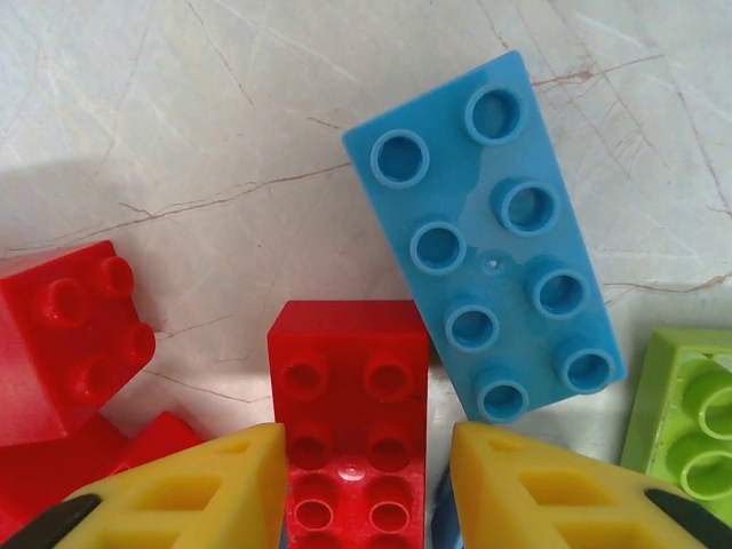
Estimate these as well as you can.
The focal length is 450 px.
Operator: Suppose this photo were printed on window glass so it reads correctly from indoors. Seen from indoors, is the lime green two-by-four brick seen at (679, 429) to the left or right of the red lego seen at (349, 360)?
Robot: right
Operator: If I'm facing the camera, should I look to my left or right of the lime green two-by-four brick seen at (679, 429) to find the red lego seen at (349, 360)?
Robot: right
